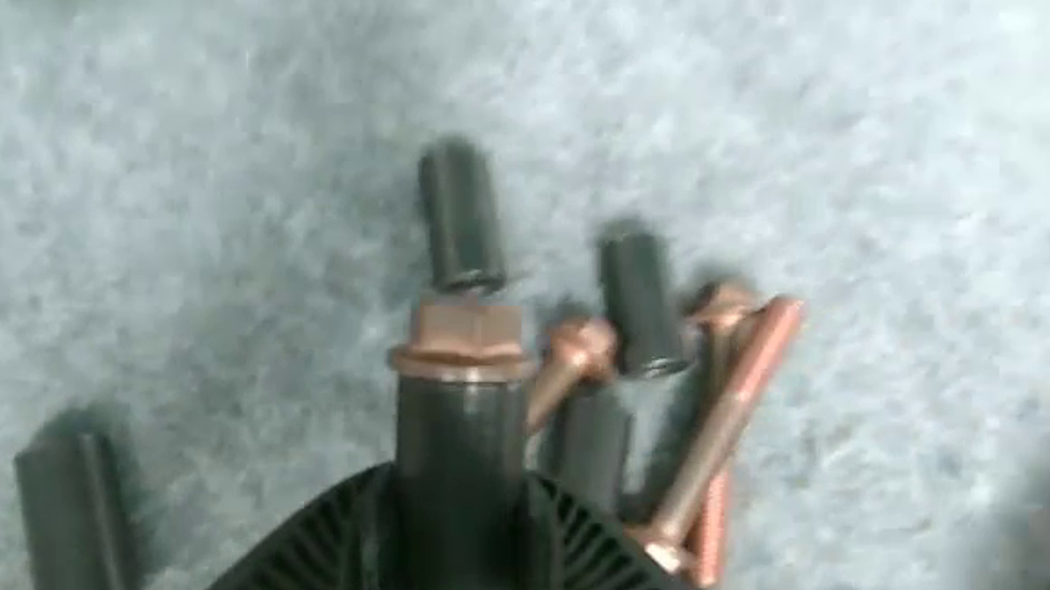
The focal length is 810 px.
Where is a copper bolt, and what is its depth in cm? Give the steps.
Position in the image: (721, 429)
Edges: (663, 537), (790, 300)
Size in pixels = √((790 − 663)² + (537 − 300)²) = 269 px
Actual size ≈ 6.8 cm
Depth = focal length × actual size / size in pixels = 810 × 6.8 / 269 = 20.5 cm
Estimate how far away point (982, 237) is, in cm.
24.5
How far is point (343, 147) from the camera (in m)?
0.205
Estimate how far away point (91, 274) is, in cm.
18.2
